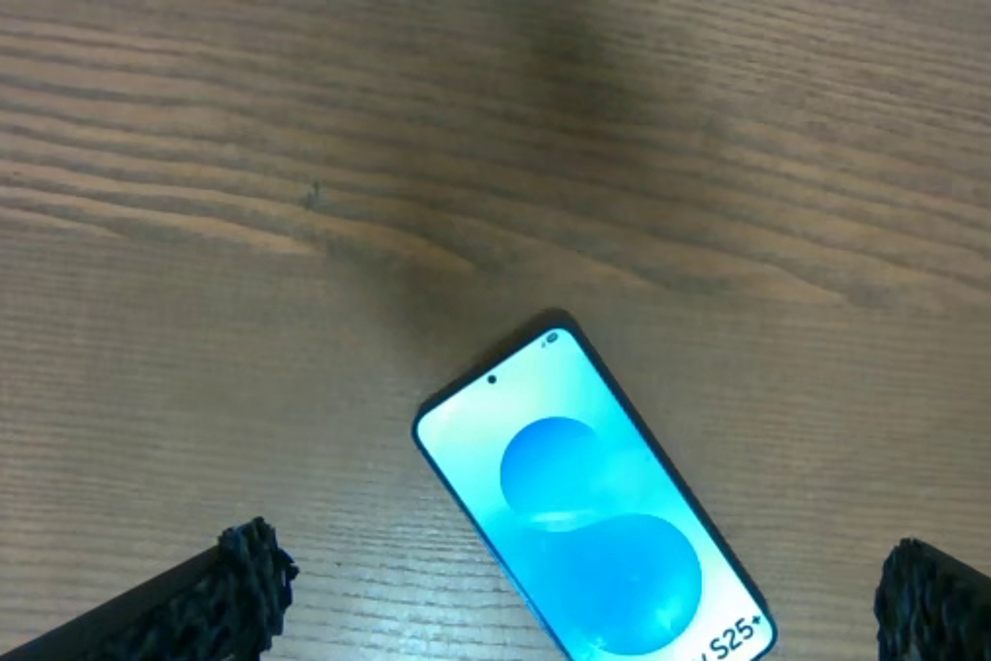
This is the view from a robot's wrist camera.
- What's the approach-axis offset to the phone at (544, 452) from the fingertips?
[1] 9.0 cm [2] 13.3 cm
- [2] 13.3 cm
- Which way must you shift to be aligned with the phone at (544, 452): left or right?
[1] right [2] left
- [2] left
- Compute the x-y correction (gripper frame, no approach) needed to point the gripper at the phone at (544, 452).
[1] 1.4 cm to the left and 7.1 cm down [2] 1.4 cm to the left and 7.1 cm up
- [1] 1.4 cm to the left and 7.1 cm down
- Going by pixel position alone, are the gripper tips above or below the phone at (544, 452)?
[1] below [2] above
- [1] below
